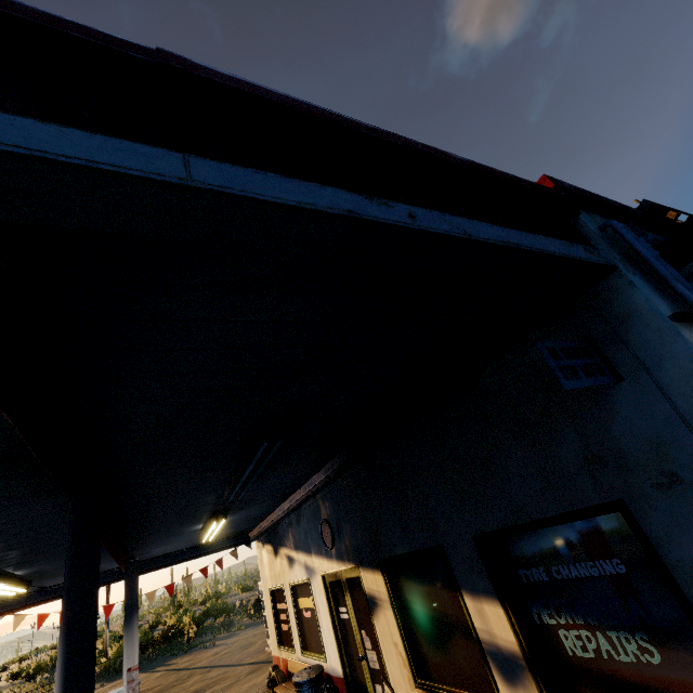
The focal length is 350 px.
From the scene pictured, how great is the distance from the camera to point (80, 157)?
1044mm

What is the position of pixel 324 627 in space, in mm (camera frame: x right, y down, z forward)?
(-477, 6038, 7445)

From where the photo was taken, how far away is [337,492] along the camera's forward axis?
6.79 m

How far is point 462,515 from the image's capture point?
404cm

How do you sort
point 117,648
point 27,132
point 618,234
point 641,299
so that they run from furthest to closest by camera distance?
point 117,648
point 618,234
point 641,299
point 27,132

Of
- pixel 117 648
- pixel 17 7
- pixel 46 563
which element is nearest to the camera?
pixel 17 7

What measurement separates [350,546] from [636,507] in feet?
16.4

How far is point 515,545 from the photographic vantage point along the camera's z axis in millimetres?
3512

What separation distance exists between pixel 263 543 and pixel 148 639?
90.3ft

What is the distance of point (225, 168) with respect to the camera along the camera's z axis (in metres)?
1.31

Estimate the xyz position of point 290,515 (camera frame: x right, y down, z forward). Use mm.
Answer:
(-1469, 4463, 9125)

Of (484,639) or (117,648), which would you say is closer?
(484,639)

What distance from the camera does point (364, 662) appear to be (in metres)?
6.18

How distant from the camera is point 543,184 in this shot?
3057 mm

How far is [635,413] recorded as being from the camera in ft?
8.46

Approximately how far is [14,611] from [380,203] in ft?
45.7

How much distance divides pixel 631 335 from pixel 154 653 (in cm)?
3400

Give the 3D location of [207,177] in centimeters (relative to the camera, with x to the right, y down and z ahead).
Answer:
(-50, -61, 124)

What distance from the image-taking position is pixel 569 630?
3078mm

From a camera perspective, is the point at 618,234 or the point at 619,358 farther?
the point at 618,234

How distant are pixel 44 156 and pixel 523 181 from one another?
9.29 feet

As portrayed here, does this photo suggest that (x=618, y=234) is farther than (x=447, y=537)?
No

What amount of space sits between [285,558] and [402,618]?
17.7ft
